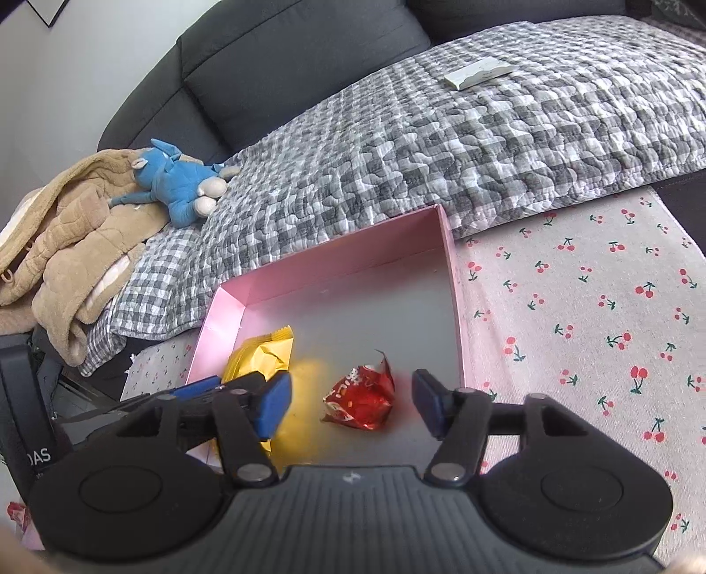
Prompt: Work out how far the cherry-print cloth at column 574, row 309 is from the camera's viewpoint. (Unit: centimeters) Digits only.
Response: 18

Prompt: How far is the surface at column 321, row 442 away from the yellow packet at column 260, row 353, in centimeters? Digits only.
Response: 9

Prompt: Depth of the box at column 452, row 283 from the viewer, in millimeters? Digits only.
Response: 193

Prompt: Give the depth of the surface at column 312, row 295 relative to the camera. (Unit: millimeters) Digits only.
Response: 322

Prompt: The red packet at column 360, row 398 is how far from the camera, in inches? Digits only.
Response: 8

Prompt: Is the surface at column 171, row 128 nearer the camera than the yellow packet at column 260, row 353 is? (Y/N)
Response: N

